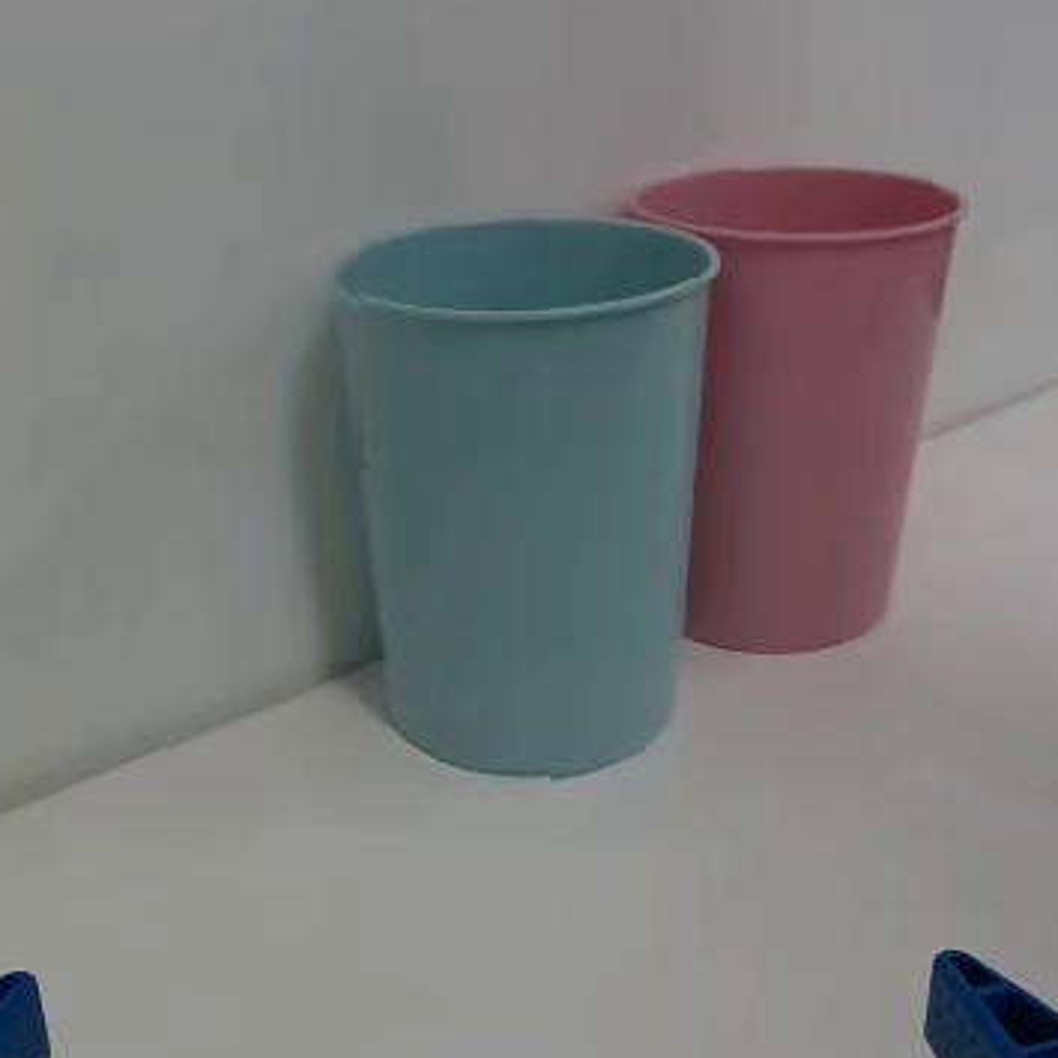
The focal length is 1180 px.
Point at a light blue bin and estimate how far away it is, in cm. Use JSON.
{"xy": [527, 491], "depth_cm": 48.3}
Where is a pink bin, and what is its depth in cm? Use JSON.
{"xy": [796, 407], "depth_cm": 56.8}
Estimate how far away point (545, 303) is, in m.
0.579
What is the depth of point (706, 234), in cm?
53.6
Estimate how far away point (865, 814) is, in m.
0.531
